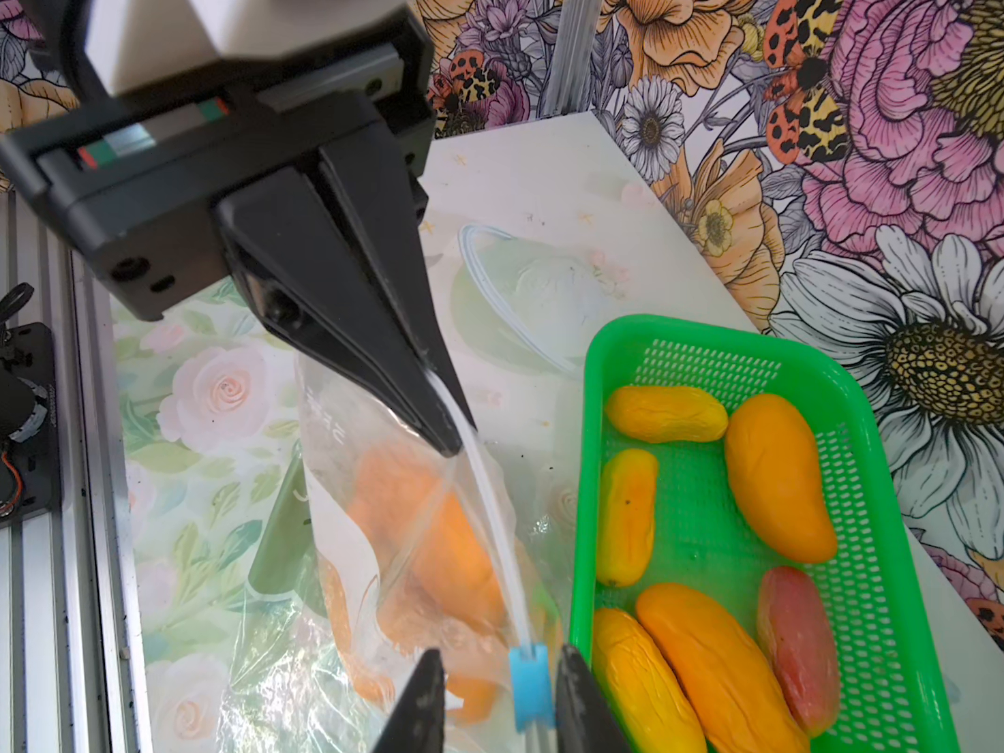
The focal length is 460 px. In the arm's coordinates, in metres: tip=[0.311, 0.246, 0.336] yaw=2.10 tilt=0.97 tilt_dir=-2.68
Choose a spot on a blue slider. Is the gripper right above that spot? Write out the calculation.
Blue slider: at (529, 684)
Where the gripper would land: (501, 666)
Offset right in the picture ~ 0.006 m
Offset up in the picture ~ -0.002 m
Picture right, in the arm's axes = (cos(yaw), sin(yaw)) = (cos(2.10), sin(2.10)) = (-0.505, 0.863)
Picture up, in the arm's axes = (-sin(yaw), cos(yaw)) = (-0.863, -0.505)
Move = offset right * picture right + offset up * picture up = 0.006 * (-0.505, 0.863) + (-0.002) * (-0.863, -0.505) = (-0.001, 0.006) m
Target = tip + move = (0.311, 0.246) + (-0.001, 0.006) = (0.310, 0.252) m
Length of the move = sqrt((-0.001)**2 + 0.006**2) = 0.006 m
Lined up (within 0.02 m)? 0.006 < 0.02, so yes
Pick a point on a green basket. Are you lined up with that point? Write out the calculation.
Green basket: at (703, 509)
Where the gripper would land: (501, 666)
Offset right in the picture ~ 0.234 m
Offset up in the picture ~ 0.134 m
Picture right, in the arm's axes = (cos(yaw), sin(yaw)) = (cos(2.10), sin(2.10)) = (-0.505, 0.863)
Picture up, in the arm's axes = (-sin(yaw), cos(yaw)) = (-0.863, -0.505)
Move = offset right * picture right + offset up * picture up = 0.234 * (-0.505, 0.863) + 0.134 * (-0.863, -0.505) = (-0.234, 0.134) m
Target = tip + move = (0.311, 0.246) + (-0.234, 0.134) = (0.077, 0.380) m
Length of the move = sqrt((-0.234)**2 + 0.134**2) = 0.270 m
Lined up (within 0.02 m)? 0.270 >= 0.02, so no
